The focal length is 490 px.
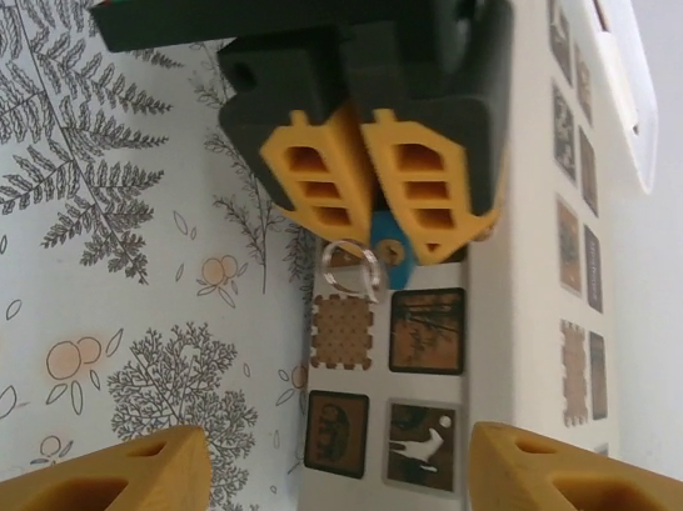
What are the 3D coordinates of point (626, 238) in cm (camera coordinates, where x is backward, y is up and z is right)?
(-55.7, 2.0, 32.1)

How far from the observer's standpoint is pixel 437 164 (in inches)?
4.28

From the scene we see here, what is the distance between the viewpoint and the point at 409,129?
0.10m

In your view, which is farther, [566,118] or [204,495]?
[566,118]

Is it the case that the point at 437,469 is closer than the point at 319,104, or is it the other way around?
the point at 319,104

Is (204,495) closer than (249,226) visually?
Yes

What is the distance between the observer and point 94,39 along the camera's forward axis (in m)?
0.16

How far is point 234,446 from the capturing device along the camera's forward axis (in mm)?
186

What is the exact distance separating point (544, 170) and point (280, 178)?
0.374 ft

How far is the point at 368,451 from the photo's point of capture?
0.544 ft

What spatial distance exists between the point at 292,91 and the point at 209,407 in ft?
0.41

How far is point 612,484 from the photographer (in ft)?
0.23

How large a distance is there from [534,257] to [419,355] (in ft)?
0.17

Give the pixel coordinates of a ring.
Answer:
[350, 270]

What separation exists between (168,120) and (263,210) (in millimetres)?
52

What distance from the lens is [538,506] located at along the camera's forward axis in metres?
0.06

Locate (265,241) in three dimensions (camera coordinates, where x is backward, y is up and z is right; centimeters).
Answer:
(-20.8, 0.6, -3.2)

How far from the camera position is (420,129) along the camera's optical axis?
0.10 meters

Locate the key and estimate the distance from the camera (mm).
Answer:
(392, 253), 142 mm
